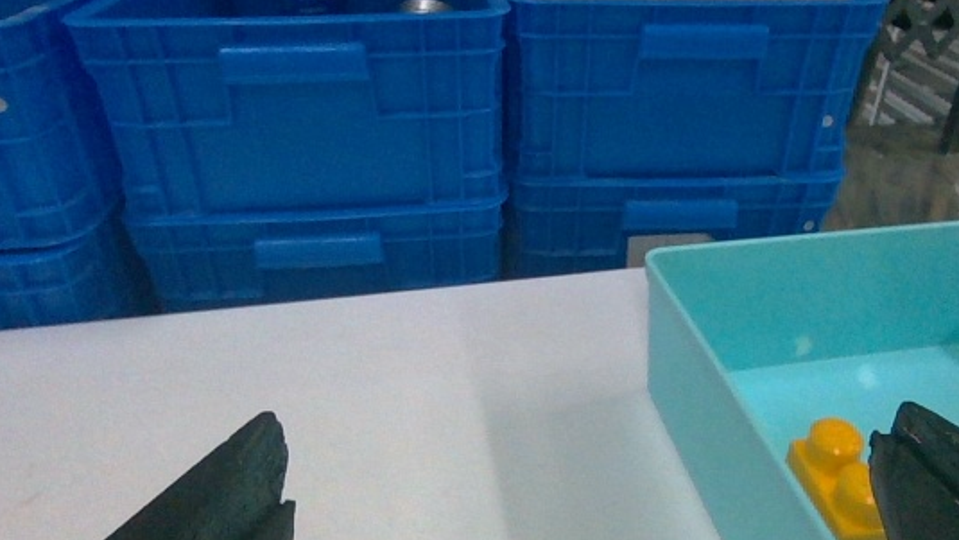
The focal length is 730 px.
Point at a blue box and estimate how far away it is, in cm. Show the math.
Pixel: (244, 106)
Edges: (98, 83), (499, 66)
Size in the image = √((499 - 98)² + (83 - 66)²) = 401 px
True size ≈ 29.1 cm
Distance from the camera = focal length · true size / size in the image = 730 · 29.1 / 401 = 53.0 cm
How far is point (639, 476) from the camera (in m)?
0.413
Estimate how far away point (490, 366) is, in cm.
50.1
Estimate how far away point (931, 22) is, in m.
1.607
